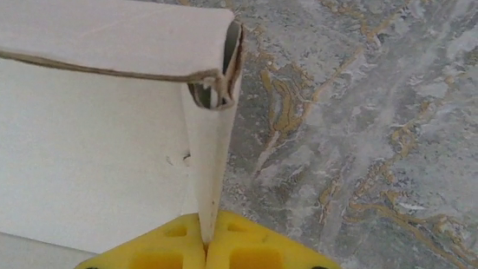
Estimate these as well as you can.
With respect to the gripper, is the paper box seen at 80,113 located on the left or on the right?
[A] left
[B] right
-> [A] left
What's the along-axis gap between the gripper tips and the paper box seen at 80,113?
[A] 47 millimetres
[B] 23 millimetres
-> [A] 47 millimetres
